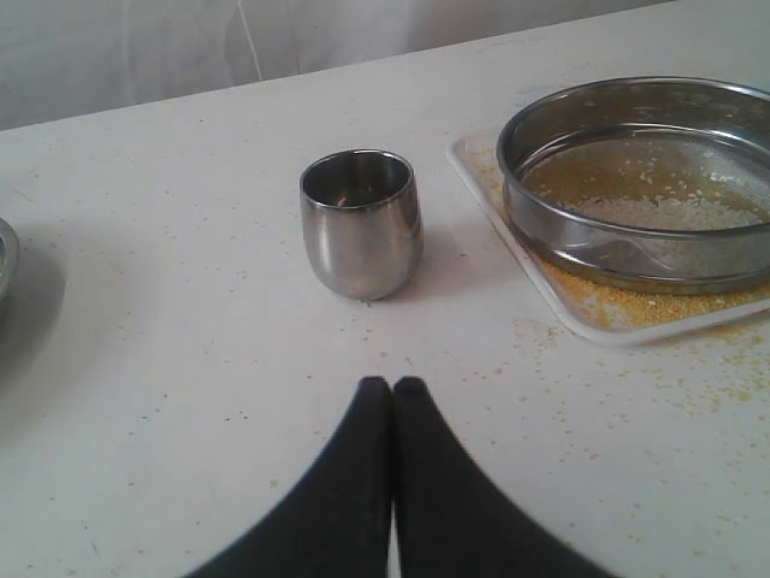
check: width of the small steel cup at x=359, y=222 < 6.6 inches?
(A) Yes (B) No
(A) Yes
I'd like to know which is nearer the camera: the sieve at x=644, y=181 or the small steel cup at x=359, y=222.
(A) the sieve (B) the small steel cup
(B) the small steel cup
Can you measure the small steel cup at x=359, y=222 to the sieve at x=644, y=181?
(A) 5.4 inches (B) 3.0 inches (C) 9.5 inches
(C) 9.5 inches
